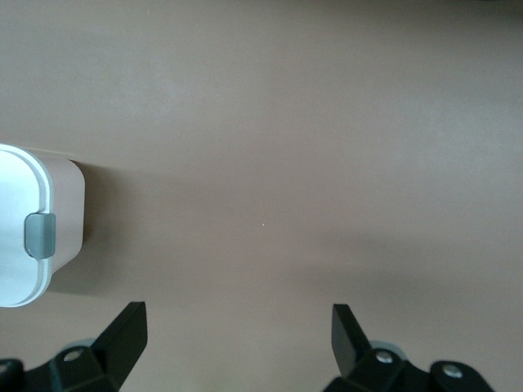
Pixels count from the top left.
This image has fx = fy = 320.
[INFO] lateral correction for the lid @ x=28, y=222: Left.
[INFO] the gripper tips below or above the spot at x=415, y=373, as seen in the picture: Above.
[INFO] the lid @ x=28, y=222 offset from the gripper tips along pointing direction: 28.2 centimetres.
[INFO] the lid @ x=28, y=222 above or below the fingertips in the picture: Above.
